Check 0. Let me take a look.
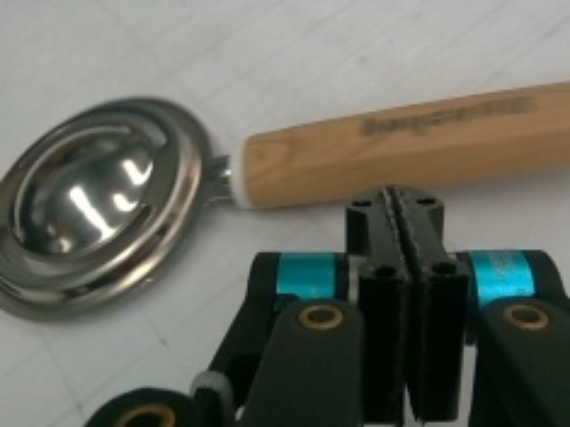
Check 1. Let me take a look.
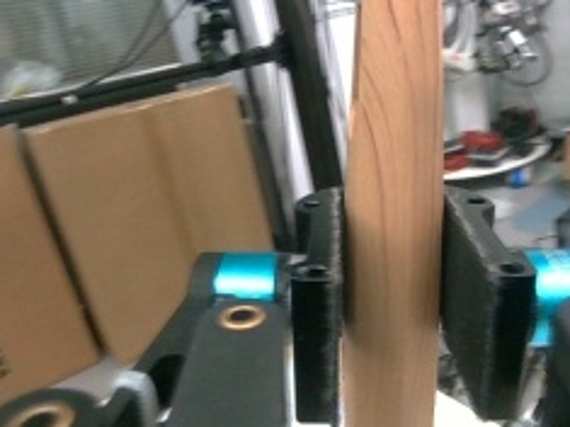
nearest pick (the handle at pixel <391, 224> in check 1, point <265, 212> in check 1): the handle at pixel <391, 224> in check 1
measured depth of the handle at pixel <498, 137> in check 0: 11.6 centimetres
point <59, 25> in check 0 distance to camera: 21.0 centimetres
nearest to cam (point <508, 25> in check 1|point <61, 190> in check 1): point <61, 190> in check 1
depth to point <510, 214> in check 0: 12.9 centimetres
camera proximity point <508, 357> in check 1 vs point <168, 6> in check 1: point <508, 357> in check 1
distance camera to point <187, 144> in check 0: 15.1 centimetres
